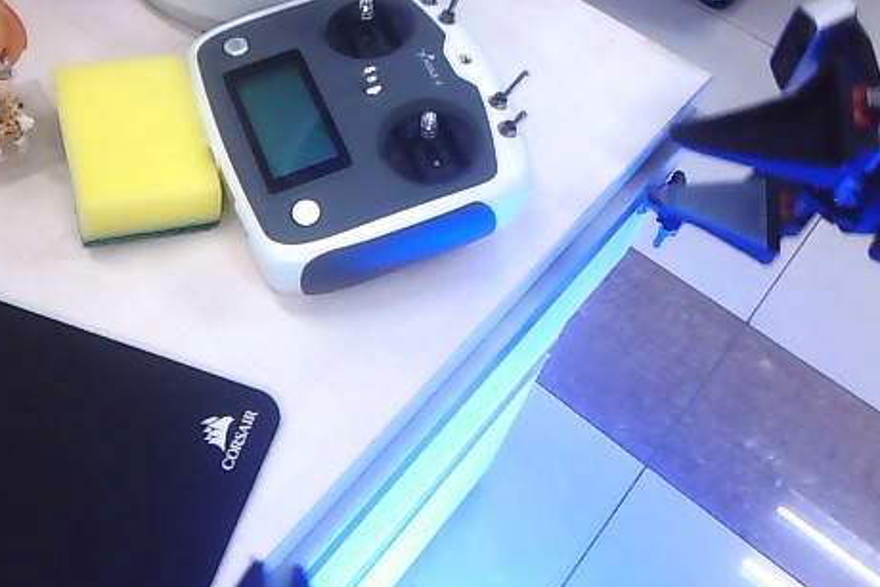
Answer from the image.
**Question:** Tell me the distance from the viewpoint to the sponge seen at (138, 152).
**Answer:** I'd say 44.3 centimeters.

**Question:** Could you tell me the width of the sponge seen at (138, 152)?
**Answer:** The sponge seen at (138, 152): about 6.8 centimeters.

